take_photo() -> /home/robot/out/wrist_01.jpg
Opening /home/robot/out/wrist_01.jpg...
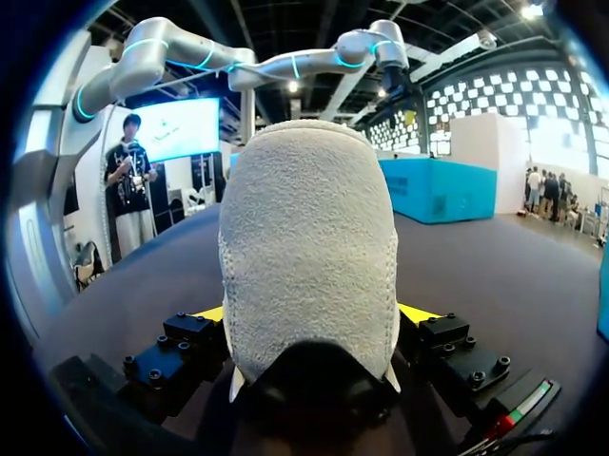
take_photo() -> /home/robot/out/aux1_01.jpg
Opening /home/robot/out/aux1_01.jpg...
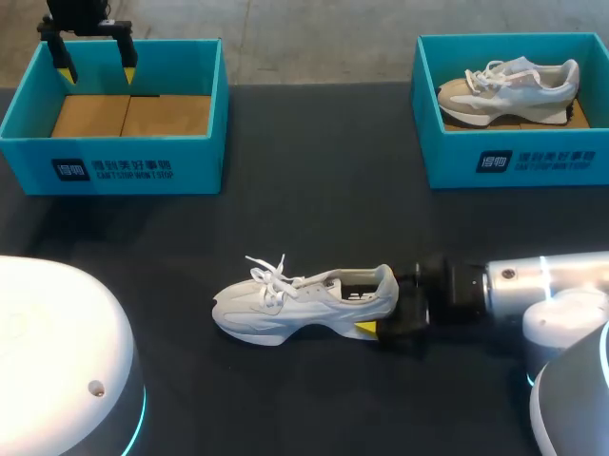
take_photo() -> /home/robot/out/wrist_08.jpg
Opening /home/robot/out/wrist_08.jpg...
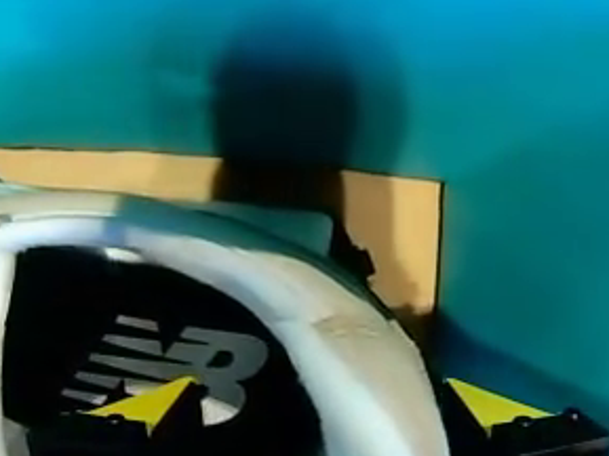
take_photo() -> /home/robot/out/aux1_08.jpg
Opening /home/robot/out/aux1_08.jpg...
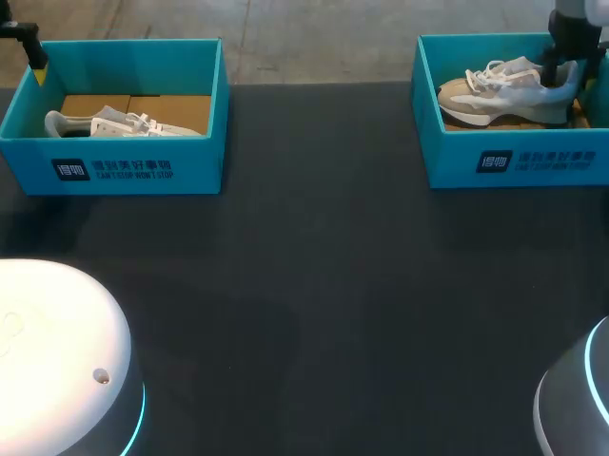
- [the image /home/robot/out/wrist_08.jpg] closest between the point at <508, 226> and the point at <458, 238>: The point at <508, 226>
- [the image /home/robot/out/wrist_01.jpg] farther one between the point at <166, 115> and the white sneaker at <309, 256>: The point at <166, 115>
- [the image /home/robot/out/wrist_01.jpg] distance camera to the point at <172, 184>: 259.3 centimeters
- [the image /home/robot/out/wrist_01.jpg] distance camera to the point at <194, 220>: 52.0 centimeters
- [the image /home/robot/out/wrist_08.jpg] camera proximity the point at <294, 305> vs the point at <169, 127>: The point at <294, 305>
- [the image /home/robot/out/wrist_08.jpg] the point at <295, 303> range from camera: 7.0 centimeters
